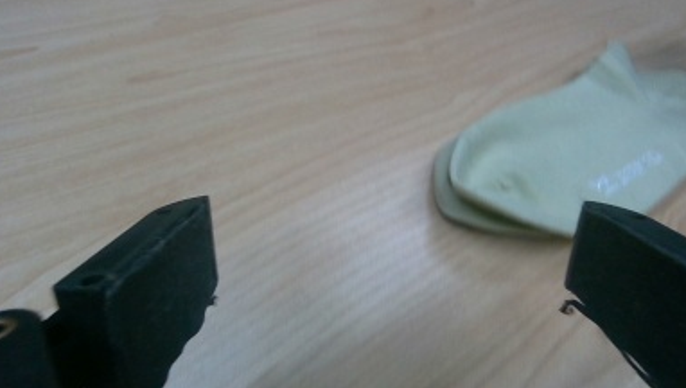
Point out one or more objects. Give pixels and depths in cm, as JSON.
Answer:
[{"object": "sock", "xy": [595, 157], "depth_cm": 18.5}]

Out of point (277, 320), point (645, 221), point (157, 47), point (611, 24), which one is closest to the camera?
point (645, 221)

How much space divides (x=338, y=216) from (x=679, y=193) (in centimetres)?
16.7

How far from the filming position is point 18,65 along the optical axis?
0.211 metres

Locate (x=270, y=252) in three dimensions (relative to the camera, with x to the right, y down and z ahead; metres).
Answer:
(-0.027, 0.022, 0.146)

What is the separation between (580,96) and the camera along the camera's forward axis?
8.18 inches

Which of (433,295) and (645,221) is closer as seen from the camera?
(645,221)

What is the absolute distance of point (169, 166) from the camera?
0.563ft

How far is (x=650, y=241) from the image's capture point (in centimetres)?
6.9

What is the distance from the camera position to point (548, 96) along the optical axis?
0.202m

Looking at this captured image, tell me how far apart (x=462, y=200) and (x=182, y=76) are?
16.3 cm

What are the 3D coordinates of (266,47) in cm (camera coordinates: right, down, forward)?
(-4.7, -9.0, 24.2)

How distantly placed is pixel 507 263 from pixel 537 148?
65 millimetres

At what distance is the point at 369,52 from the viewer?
0.246 m

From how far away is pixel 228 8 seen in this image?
0.889ft

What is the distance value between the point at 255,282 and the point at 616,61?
0.740 ft

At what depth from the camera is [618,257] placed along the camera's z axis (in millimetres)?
76

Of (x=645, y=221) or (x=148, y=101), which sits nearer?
(x=645, y=221)
